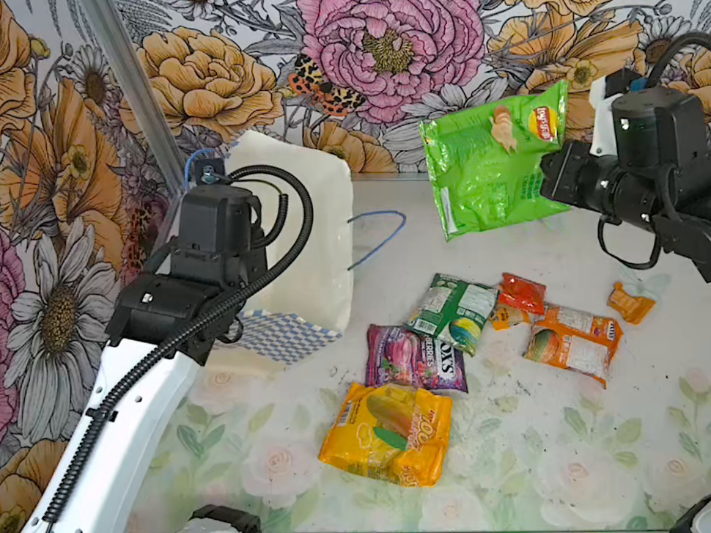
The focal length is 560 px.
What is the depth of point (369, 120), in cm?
115.2
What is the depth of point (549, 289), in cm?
105.3
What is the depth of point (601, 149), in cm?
56.9
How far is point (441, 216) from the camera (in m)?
0.78
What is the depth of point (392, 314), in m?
1.01
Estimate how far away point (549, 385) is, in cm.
93.0
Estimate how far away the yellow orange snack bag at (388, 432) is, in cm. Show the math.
Edge pixels: (376, 479), (400, 384)
Physical size ≈ 14.0 cm
Apparent size = √((400 - 376)² + (479 - 384)²) = 98 px
Depth = focal length × physical size / apparent size = 560 × 14.0 / 98 = 80.0 cm
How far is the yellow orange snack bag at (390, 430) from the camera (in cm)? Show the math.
Edge pixels: (334, 416), (447, 445)
Physical size ≈ 17.5 cm
Apparent size = √((447 - 334)² + (445 - 416)²) = 117 px
Depth = focal length × physical size / apparent size = 560 × 17.5 / 117 = 83.8 cm
